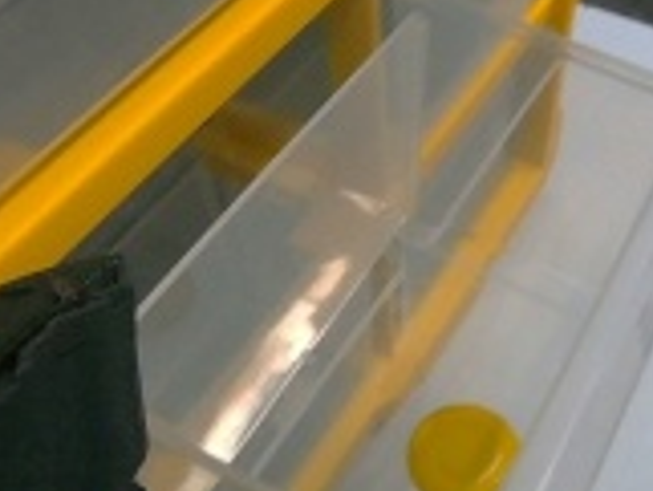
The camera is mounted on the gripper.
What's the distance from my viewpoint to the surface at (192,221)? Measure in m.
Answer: Looks like 0.201 meters.
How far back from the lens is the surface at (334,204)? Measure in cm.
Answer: The camera is 21.1 centimeters from the surface at (334,204).
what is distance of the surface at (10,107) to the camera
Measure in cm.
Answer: The camera is 14.4 centimeters from the surface at (10,107).
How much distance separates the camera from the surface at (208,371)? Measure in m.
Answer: The camera is 0.189 meters from the surface at (208,371).
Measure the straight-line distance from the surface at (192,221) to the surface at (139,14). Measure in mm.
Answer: They're about 55 millimeters apart.
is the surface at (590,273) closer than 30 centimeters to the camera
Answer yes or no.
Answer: Yes
